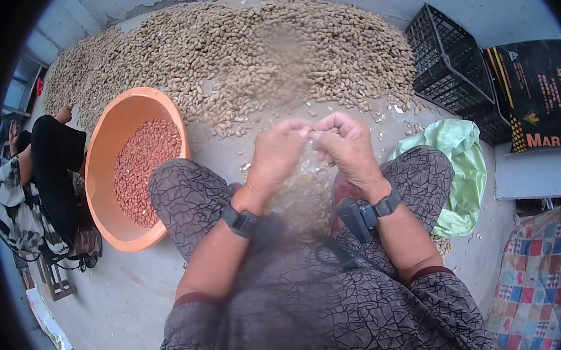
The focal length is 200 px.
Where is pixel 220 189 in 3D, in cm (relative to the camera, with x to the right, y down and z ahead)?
(-10.2, 2.3, 32.7)

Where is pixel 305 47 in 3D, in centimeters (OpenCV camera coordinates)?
(7.7, -44.7, 59.4)

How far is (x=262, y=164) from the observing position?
0.25 meters

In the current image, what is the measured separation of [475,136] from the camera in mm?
409

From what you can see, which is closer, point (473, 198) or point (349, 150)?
point (349, 150)

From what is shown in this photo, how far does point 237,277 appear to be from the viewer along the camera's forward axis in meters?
0.27

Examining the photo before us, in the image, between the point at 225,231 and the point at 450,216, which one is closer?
the point at 225,231

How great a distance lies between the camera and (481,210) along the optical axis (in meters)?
0.62

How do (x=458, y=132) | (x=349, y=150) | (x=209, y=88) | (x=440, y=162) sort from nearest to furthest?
1. (x=349, y=150)
2. (x=440, y=162)
3. (x=458, y=132)
4. (x=209, y=88)

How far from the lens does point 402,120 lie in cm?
67.7

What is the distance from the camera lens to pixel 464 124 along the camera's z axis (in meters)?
0.42

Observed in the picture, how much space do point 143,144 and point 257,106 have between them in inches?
17.87

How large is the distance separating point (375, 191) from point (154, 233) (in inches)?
20.30

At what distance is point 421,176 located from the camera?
0.929ft

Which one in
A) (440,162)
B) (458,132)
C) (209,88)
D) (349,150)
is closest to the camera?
(349,150)

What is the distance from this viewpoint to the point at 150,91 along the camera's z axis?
494 millimetres

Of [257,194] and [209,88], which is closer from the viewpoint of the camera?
[257,194]

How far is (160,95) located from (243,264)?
522 mm

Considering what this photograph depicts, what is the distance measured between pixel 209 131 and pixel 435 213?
2.277 feet

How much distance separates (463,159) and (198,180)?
798 millimetres

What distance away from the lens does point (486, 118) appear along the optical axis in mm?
507

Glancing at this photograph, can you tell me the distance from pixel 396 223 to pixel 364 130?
0.481 ft

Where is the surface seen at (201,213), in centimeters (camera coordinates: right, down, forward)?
(-11.7, 5.5, 27.5)
